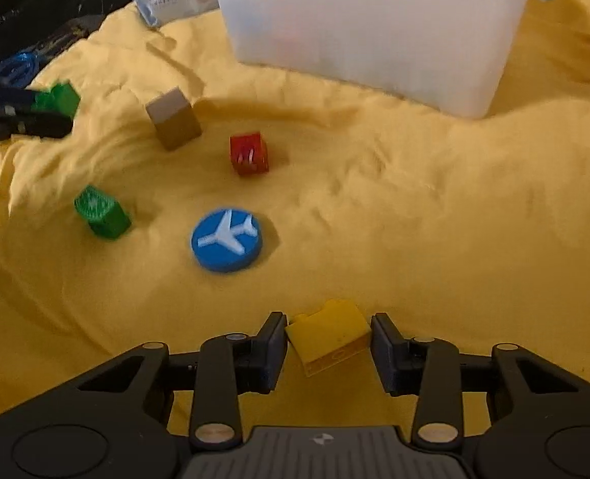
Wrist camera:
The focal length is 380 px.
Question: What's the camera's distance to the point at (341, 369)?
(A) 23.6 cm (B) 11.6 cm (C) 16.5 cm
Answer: C

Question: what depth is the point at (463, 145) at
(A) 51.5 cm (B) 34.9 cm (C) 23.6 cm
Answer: C

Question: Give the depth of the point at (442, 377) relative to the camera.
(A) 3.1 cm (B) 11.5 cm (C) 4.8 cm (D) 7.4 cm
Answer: D

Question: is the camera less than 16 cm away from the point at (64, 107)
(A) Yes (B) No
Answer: B

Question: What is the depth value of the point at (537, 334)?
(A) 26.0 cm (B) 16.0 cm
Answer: B

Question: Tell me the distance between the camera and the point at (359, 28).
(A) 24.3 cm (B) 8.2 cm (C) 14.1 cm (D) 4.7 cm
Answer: A

